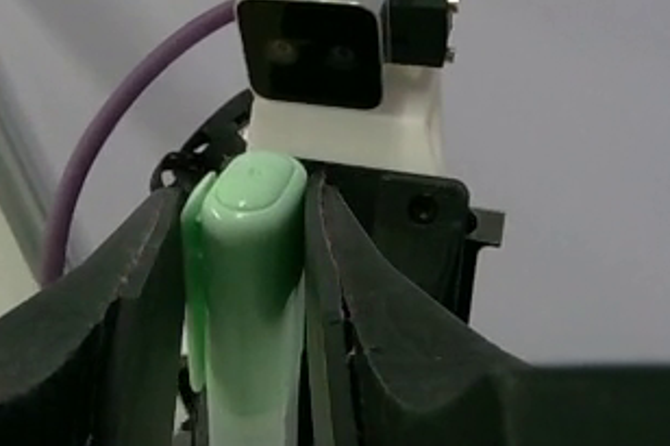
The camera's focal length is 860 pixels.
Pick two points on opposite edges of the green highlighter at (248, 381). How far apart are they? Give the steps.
Real span ≈ 1.8 cm
Endpoints: (192, 381), (296, 382)
Span in the image = sqrt((296 - 192)^2 + (382 - 381)^2) = 104 px
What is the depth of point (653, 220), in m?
0.608
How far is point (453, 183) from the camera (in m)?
0.227
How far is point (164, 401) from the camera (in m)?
0.114
